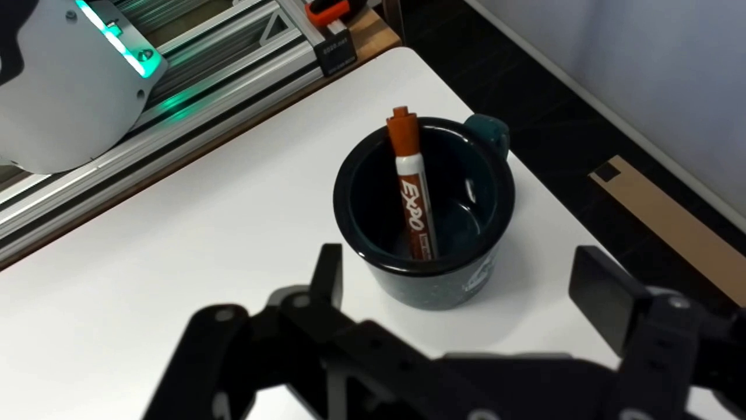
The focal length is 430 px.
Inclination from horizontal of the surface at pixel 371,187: 79°
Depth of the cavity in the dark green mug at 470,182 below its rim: 0.079 m
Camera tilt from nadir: 29°
